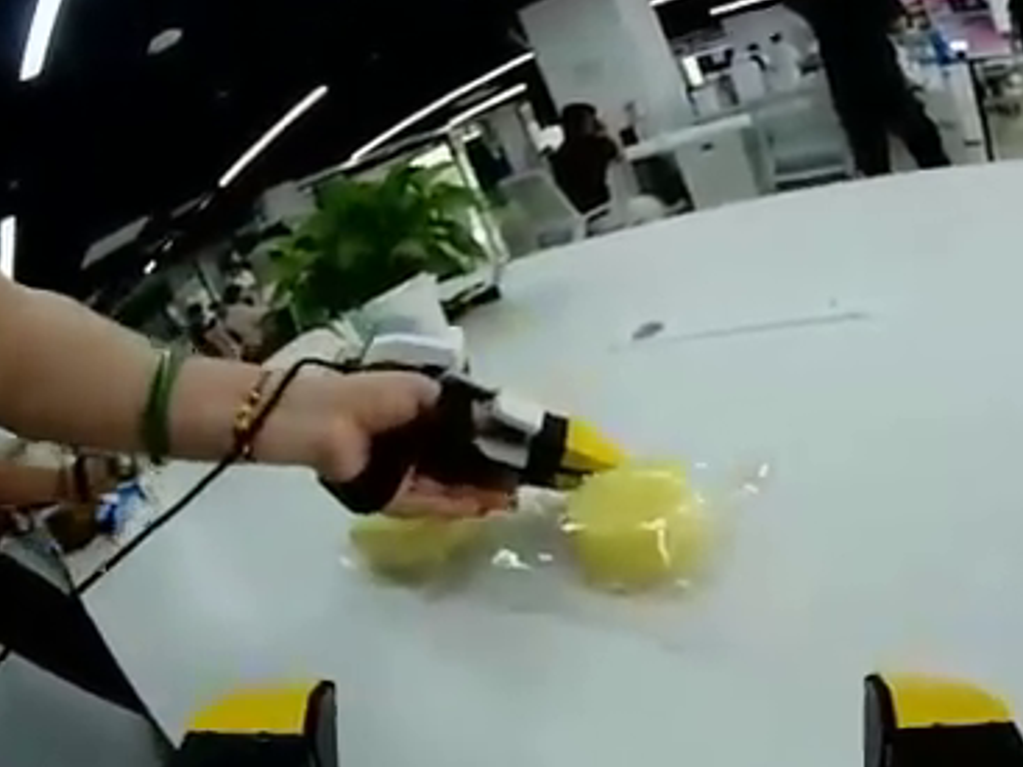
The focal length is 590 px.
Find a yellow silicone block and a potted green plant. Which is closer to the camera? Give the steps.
Yellow silicone block: pixel (636, 520), depth ≈ 32.0 cm
Potted green plant: pixel (402, 227), depth ≈ 82.0 cm
Depths: 32.0 < 82.0
Closer: yellow silicone block
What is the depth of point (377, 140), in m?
5.156
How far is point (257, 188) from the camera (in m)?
5.074
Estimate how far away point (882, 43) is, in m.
1.969
